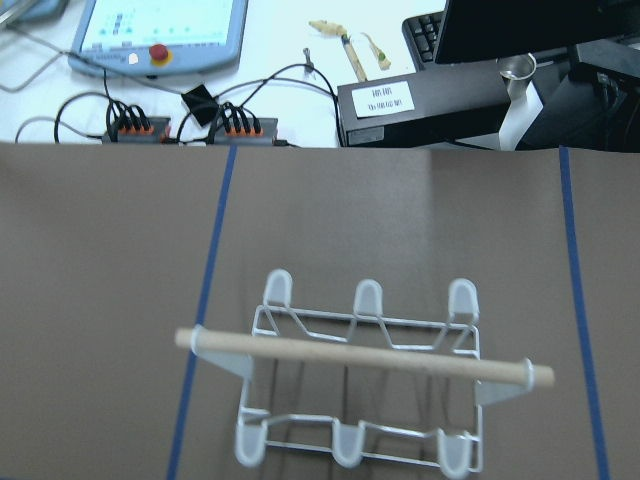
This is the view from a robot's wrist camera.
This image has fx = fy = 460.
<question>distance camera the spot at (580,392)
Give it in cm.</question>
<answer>44.1 centimetres, roughly.</answer>
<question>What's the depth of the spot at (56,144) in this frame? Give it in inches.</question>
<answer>Somewhere near 24.4 inches.</answer>
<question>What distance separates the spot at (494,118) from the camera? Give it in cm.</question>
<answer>64.5 centimetres.</answer>
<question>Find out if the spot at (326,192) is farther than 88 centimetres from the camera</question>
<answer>No</answer>
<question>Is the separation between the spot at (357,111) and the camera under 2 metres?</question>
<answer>Yes</answer>
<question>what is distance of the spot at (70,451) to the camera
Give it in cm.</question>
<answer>Its depth is about 46.3 centimetres.</answer>
